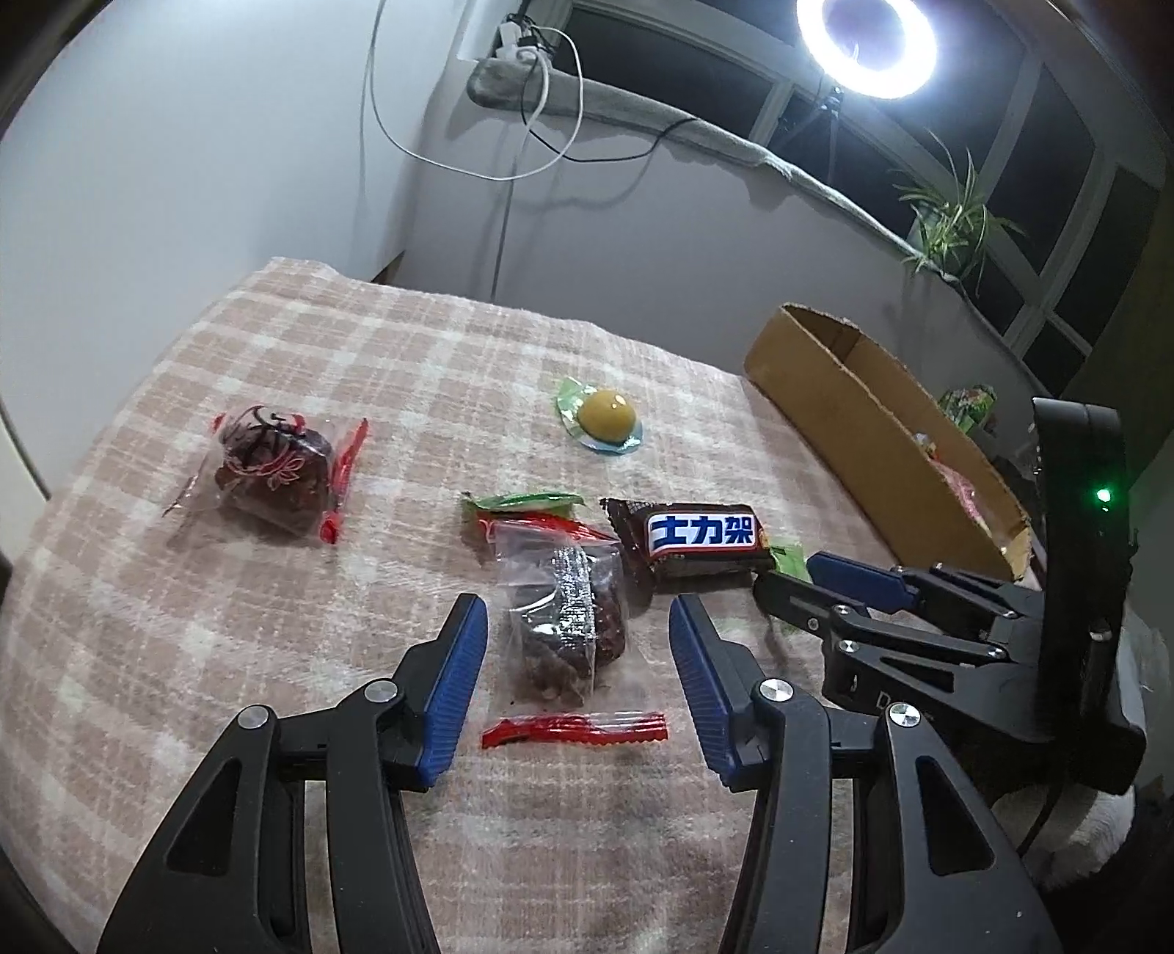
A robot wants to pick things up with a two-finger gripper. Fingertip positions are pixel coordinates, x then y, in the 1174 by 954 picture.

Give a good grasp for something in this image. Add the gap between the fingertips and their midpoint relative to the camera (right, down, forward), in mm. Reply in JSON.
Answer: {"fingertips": [[626, 484], [650, 629]], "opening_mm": 67, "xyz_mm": [22, 23, 169]}

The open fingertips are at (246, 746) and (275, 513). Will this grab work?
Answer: No

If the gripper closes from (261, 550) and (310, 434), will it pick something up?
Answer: Yes

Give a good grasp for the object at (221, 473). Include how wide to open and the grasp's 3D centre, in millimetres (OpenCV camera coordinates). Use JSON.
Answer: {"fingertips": [[192, 507], [402, 445]], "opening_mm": 85, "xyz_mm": [-100, -4, 137]}

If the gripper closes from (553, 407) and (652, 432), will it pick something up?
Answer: Yes

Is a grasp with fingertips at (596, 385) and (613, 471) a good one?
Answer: Yes

